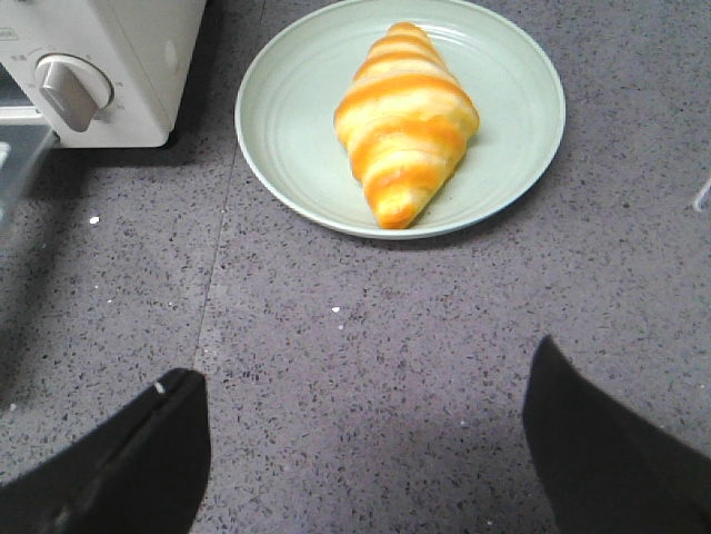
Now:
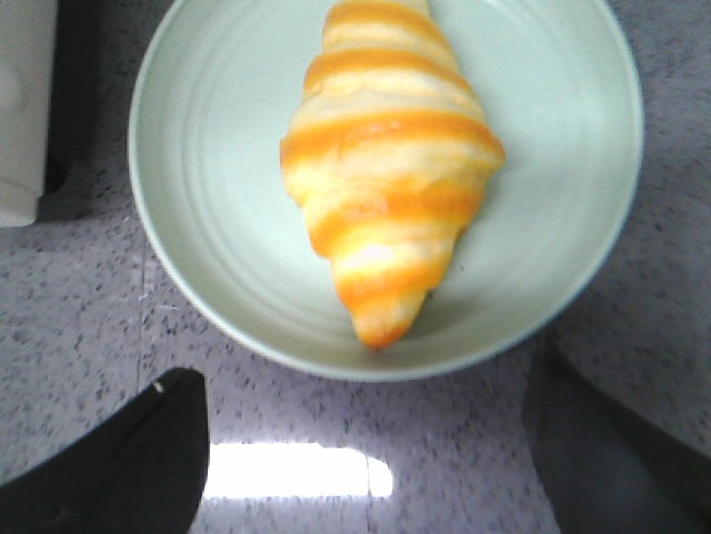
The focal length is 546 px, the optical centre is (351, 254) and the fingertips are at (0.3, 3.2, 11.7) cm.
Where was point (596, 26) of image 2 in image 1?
[536, 62]
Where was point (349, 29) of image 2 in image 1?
[385, 46]
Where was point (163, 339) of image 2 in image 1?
[236, 237]
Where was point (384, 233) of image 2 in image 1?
[402, 144]
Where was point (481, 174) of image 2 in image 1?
[464, 122]
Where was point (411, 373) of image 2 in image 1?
[416, 232]
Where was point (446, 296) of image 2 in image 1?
[439, 214]
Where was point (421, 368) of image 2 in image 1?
[423, 230]
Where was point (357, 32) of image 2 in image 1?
[390, 46]
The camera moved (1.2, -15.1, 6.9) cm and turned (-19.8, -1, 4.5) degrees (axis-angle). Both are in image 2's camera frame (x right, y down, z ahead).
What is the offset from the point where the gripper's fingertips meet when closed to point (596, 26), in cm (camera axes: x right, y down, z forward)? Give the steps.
In image 1: (536, 62)
Lens distortion: small
Corrected for the turn = (536, 62) rotated by (19.8, 1, -4.5) degrees = (562, -213)
Shift in y = -213 - 26 = -239 px
Pixels from centre = -213 - 254 = -467 px
Depth = (focal length × move down - pixels from centre × move ahead) / shift = (546 × (-15.1) - (-467) × 6.9) / (-239) = (-8244.6 - (-3222.3)) / (-239) = -5022.3 / (-239) = 21.0 cm
Right of the camera = (x - centre x) × depth / focal length = (596 - 351) × 21.0 / 546 = 9.4 cm
Down from the camera = (y - centre y) × depth / focal length = (26 - 254) × 21.0 / 546 = -8.8 cm
From the fingertips = (right, down, depth) - fingertips = (9.4, -8.8, 21.0) - (0.3, 3.2, 11.7) = (9.1, -12.0, 9.3) cm
Between the fingers? no
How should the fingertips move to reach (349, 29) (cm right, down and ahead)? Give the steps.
In image 1: (385, 46)
Lens distortion: small
Corrected for the turn = (385, 46) rotated by (19.8, 1, -4.5) degrees = (375, -218)
Shift in y = -218 - 29 = -247 px
Pixels from centre = -218 - 254 = -472 px
Depth = (focal length × move down - pixels from centre × move ahead) / shift = (546 × (-15.1) - (-472) × 6.9) / (-247) = (-8244.6 - (-3256.8)) / (-247) = -4987.8 / (-247) = 20.2 cm
Right of the camera = (x - centre x) × depth / focal length = (349 - 351) × 20.2 / 546 = -0.1 cm
Down from the camera = (y - centre y) × depth / focal length = (29 - 254) × 20.2 / 546 = -8.3 cm
From the fingertips = (right, down, depth) - fingertips = (-0.1, -8.3, 20.2) - (0.3, 3.2, 11.7) = (-0.4, -11.5, 8.5) cm
Between the fingers? no
